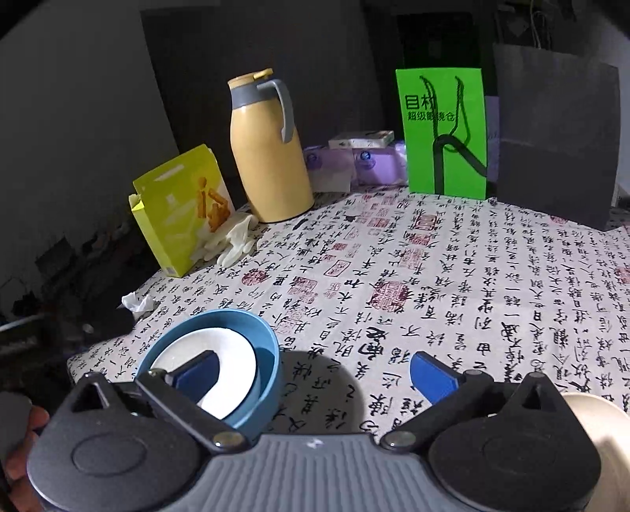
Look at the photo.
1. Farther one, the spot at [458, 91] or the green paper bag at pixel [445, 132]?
green paper bag at pixel [445, 132]
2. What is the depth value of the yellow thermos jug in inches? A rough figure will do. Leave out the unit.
20
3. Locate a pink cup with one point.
can't see any pink cup
